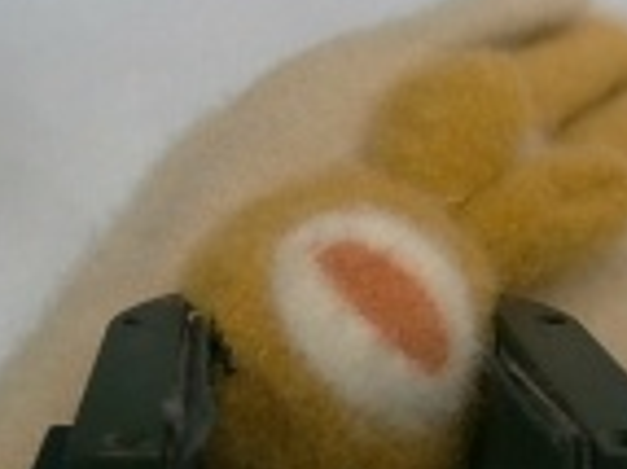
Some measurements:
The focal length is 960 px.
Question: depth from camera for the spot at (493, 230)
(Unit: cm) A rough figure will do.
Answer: 10 centimetres.

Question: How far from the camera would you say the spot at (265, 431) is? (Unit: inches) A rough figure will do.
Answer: 3 inches.

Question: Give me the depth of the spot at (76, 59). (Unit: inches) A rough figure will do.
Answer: 9 inches or so.

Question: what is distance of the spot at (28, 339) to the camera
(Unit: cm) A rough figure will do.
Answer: Maybe 19 centimetres.

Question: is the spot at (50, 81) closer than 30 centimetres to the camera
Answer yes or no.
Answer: Yes.

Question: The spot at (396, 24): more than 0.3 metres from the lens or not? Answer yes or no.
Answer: No.

